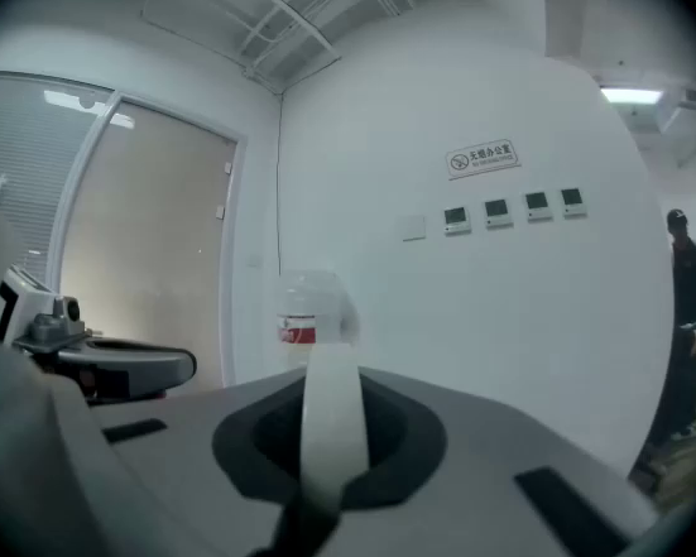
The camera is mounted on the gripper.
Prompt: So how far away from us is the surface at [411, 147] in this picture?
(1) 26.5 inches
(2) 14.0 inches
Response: (1)

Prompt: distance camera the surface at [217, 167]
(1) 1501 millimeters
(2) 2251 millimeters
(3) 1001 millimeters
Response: (3)

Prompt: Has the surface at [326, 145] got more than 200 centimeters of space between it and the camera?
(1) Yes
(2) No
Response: (2)

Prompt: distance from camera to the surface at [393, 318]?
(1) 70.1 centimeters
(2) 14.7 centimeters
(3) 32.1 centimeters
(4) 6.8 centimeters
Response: (1)

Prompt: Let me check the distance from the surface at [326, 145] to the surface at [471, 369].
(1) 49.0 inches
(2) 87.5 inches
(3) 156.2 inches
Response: (1)

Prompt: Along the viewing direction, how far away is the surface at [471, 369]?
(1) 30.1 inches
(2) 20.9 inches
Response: (2)

